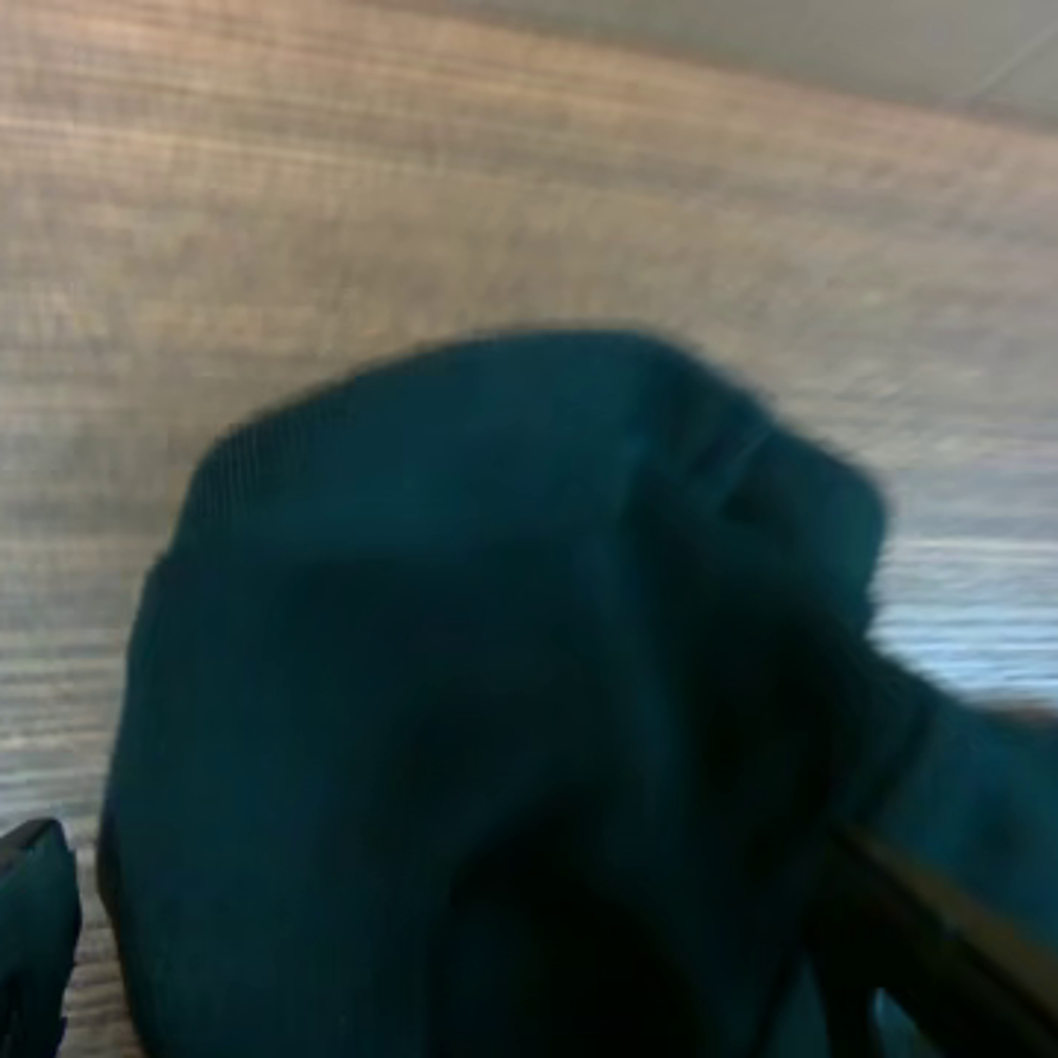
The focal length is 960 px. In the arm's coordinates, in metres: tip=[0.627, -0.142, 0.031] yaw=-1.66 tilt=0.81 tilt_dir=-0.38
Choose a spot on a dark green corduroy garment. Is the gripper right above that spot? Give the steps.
Dark green corduroy garment: at (518, 715)
Spot straight below the gripper: (366, 857)
Error right in the picture ≈ 0.021 m
Error up in the picture ≈ 0.020 m
Picture right, in the arm's axes = (cos(yaw), sin(yaw)) = (cos(-1.66), sin(-1.66)) = (-0.089, -0.996)
Picture up, in the arm's axes = (-sin(yaw), cos(yaw)) = (0.996, -0.089)
Move = error right × picture right + error up × picture up = 0.021 × (-0.089, -0.996) + 0.020 × (0.996, -0.089) = (0.018, -0.023) m
New position = tip + move = (0.627, -0.142) + (0.018, -0.023) = (0.645, -0.165) m
Distance to move = √(0.018² + (-0.023)²) = 0.029 m
Lined up (within 0.02 m)? 0.029 ≥ 0.02, so no
